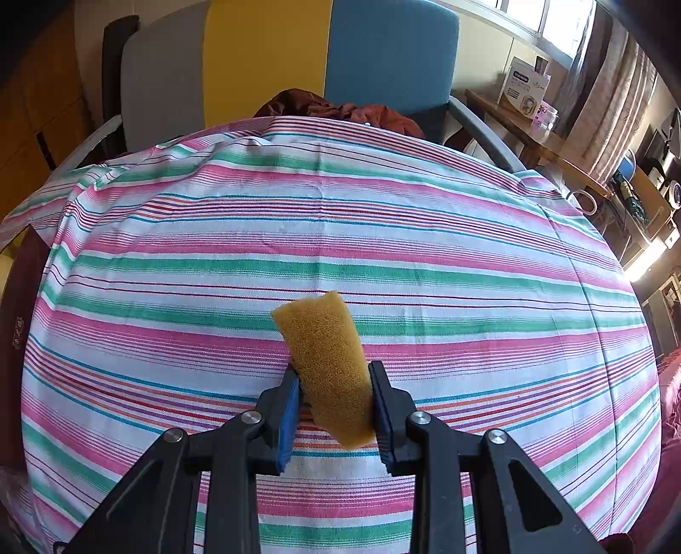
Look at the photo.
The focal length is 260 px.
depth of the spot at pixel column 197, row 233
202 mm
Check whether the distance from the camera to the yellow sponge block seen at column 325, row 362 is below 180 mm.
yes
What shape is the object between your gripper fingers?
It is a rectangular block with rounded corners.
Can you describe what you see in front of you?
My black gripper is around a yellow sponge above a surface covered with a striped cloth, with a grey, yellow and blue chair behind it and a cluttered wooden desk by a window.
farther from camera: the striped-cloth table seen at column 340, row 213 than the spot at pixel column 149, row 329?
yes
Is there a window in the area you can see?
Yes, part of a window is visible at the top right.
